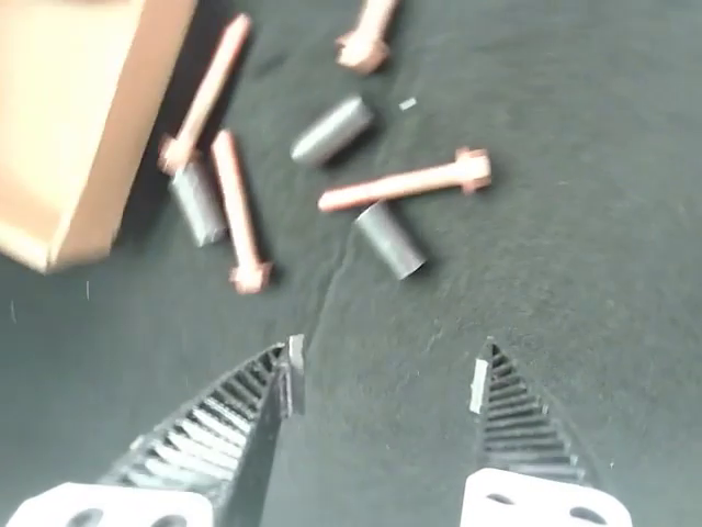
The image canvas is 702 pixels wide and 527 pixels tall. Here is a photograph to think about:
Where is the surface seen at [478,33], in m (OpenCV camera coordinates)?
(0.051, -0.091, 0.198)

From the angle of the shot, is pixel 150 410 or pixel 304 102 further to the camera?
pixel 150 410

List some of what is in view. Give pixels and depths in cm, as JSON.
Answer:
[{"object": "black cloth", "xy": [572, 264], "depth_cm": 21.6}]

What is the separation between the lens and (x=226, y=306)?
0.254m

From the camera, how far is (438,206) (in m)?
0.220

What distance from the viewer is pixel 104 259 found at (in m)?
0.259

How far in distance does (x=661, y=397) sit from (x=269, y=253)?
193mm

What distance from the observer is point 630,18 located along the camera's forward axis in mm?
187

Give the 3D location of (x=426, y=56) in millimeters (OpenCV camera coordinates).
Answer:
(31, -84, 204)

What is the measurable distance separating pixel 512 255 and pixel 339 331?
9.0 centimetres

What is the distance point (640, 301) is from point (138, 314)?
0.799 ft

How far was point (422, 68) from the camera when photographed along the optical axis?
206mm

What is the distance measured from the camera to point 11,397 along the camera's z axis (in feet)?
0.979

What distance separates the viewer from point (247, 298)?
250mm

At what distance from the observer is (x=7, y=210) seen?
0.790 ft

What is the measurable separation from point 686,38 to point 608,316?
114mm

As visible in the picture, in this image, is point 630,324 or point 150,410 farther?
point 150,410
